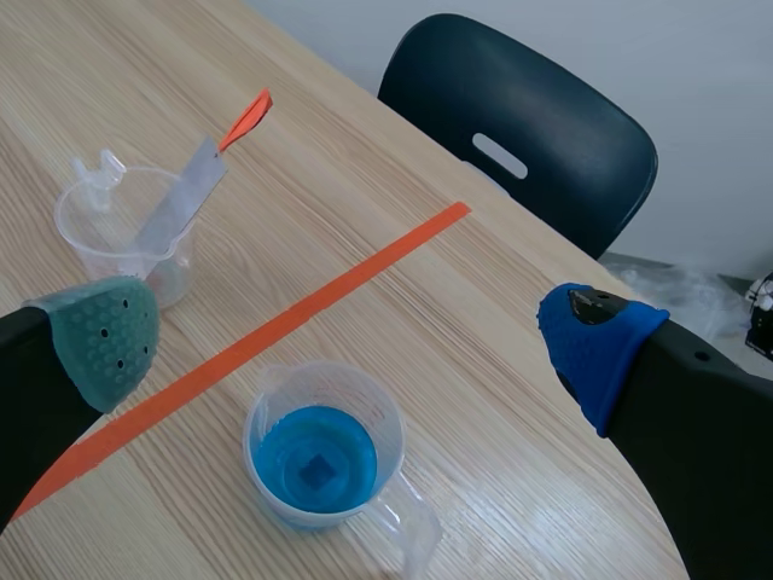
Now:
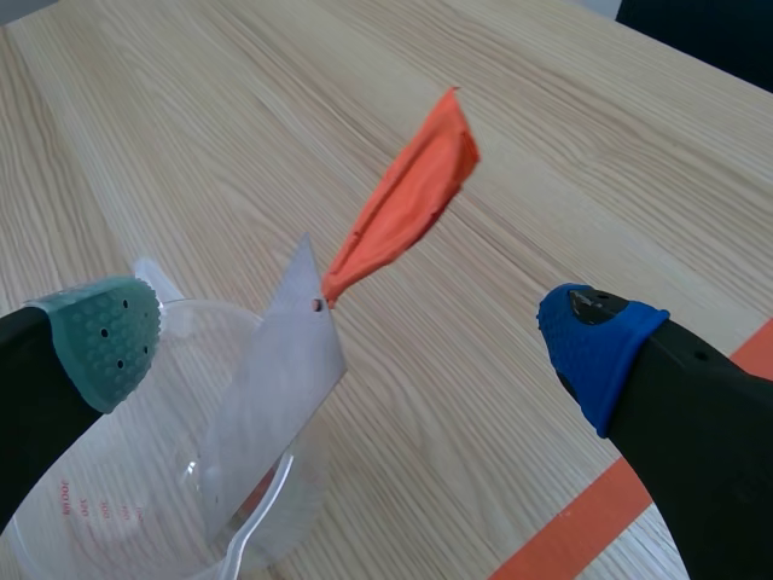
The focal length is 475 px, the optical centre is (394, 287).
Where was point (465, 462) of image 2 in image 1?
[267, 276]
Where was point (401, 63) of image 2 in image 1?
[242, 90]
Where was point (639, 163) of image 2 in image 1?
[368, 163]
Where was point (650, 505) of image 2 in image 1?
[349, 293]
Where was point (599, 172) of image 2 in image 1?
[348, 164]
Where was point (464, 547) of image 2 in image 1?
[264, 307]
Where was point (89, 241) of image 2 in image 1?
[13, 158]
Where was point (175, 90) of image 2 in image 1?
[72, 73]
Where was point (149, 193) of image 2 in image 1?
[60, 137]
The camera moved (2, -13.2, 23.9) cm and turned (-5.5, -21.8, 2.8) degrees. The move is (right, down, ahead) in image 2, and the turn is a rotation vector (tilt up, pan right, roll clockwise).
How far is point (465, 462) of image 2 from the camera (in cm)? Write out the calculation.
In image 1: (267, 276)
Lens distortion: small
With the camera's turn undone = (267, 276) rotated by (5.5, 21.8, -2.8) degrees = (449, 232)
Parallax in y = 232 - 462 = -230 px
Pixels from centre = 232 - 287 = -55 px
Depth = (focal length * move down - pixels from centre * move ahead) / parallax = (475 * (-13.2) - (-55) * 23.9) / (-230) = (-6270 - (-1314.5)) / (-230) = -4955.5 / (-230) = 21.5 cm
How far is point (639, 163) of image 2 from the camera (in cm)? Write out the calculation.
In image 1: (368, 163)
Lens distortion: small
With the camera's turn undone = (368, 163) rotated by (5.5, 21.8, -2.8) degrees = (549, 101)
Parallax in x = 549 - 639 = -90 px
Pixels from centre = 549 - 394 = 155 px
Depth = (focal length * move right - pixels from centre * move ahead) / parallax = (475 * 2 - 155 * 23.9) / (-90) = (950 - 3704.5) / (-90) = -2754.5 / (-90) = 30.6 cm
